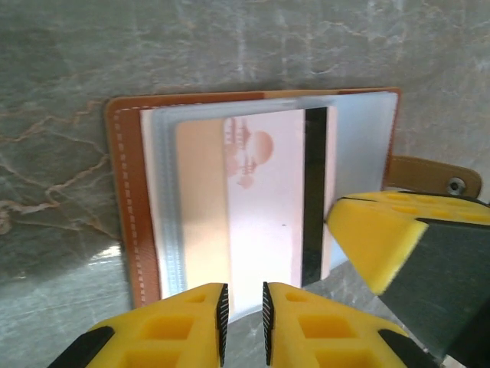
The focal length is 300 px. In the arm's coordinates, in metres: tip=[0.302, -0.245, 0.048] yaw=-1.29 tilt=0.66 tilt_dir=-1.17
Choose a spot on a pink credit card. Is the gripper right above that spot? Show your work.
Pink credit card: at (260, 215)
Where the gripper would land: (201, 256)
Offset right in the image ~ 0.027 m
Offset up in the image ~ 0.009 m
Image right, in the arm's axes = (cos(yaw), sin(yaw)) = (cos(-1.29), sin(-1.29)) = (0.277, -0.961)
Image up, in the arm's axes = (-sin(yaw), cos(yaw)) = (0.961, 0.277)
Move = offset right * image right + offset up * image up = 0.027 * (0.277, -0.961) + 0.009 * (0.961, 0.277) = (0.016, -0.023) m
Goal = tip + move = (0.302, -0.245) + (0.016, -0.023) = (0.318, -0.268) m
Distance to move = sqrt(0.016**2 + (-0.023)**2) = 0.028 m
Lined up (within 0.02 m)? 0.028 >= 0.02, so no
